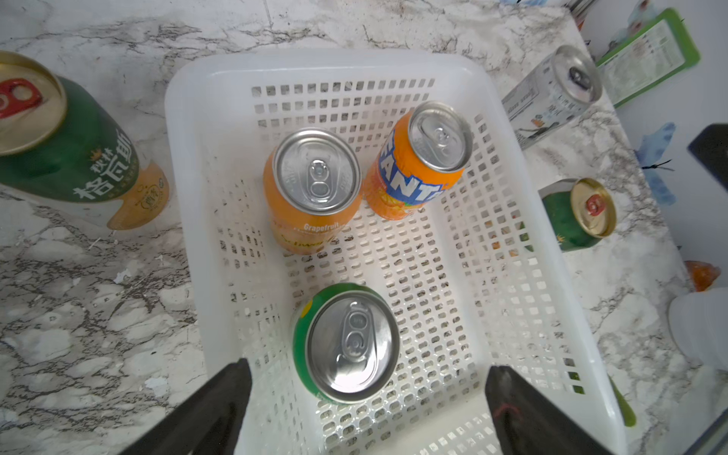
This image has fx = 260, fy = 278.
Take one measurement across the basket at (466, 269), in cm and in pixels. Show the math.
True span ≈ 26.2 cm
Opposite edges: (195, 290), (553, 233)
Span in pixels = √((553 − 195)² + (290 − 233)²) = 363 px
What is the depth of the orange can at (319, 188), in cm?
15.5
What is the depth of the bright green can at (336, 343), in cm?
14.6
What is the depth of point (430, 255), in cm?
29.7
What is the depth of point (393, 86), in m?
0.23
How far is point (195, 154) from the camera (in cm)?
15.5
